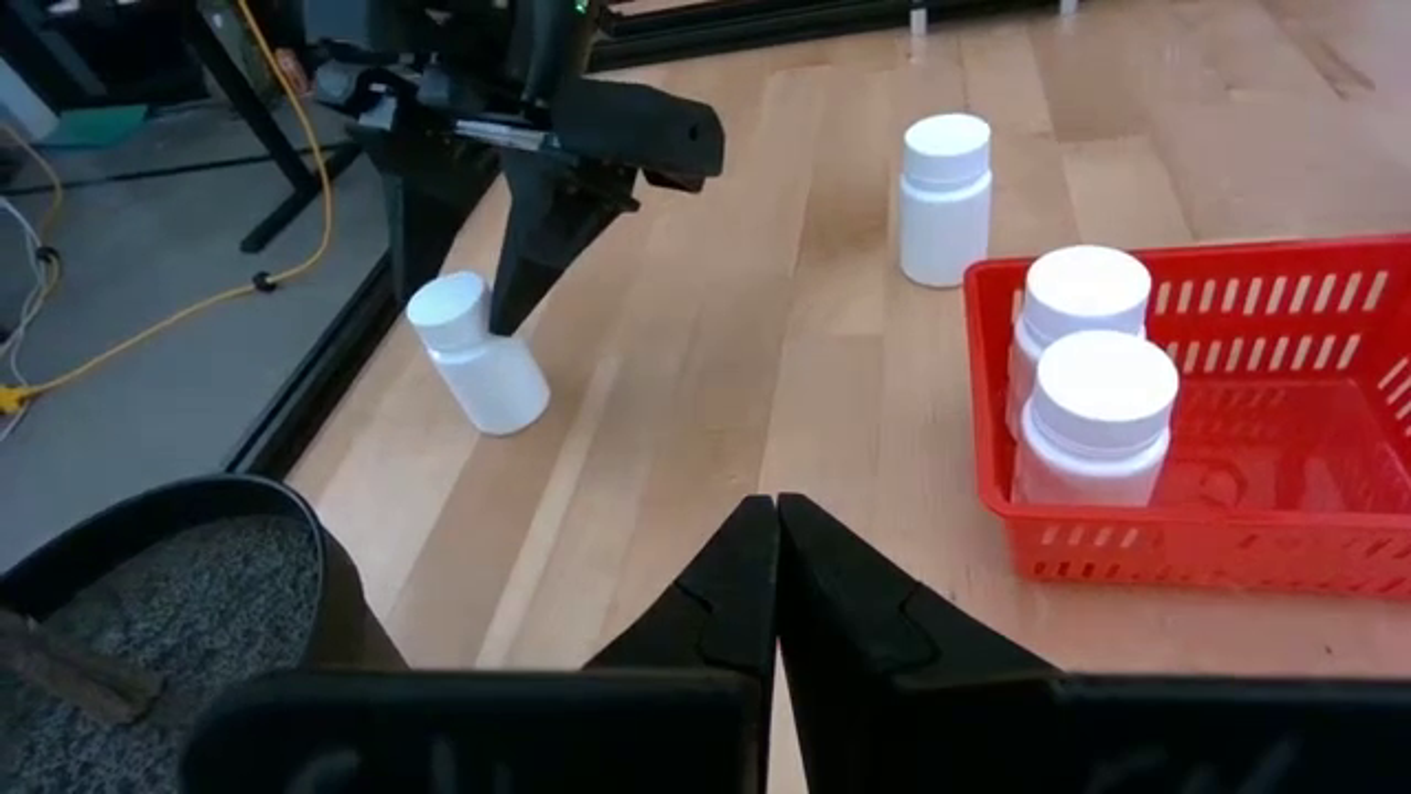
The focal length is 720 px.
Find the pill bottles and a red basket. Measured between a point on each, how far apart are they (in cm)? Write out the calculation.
Pill bottles: at (944, 199), depth: about 30.3 cm
Red basket: at (1304, 420), depth: about 24.6 cm
Difference in the image plane: about 14.1 cm
Depth difference = 30.3 - 24.6 = 5.7 cm
Straight-line distance = sqrt(difference in the image plane^2 + depth difference^2) = sqrt(14.1^2 + 5.7^2) = 15.2 cm
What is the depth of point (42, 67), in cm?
312.5
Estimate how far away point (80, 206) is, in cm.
284.3
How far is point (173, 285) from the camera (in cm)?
220.8
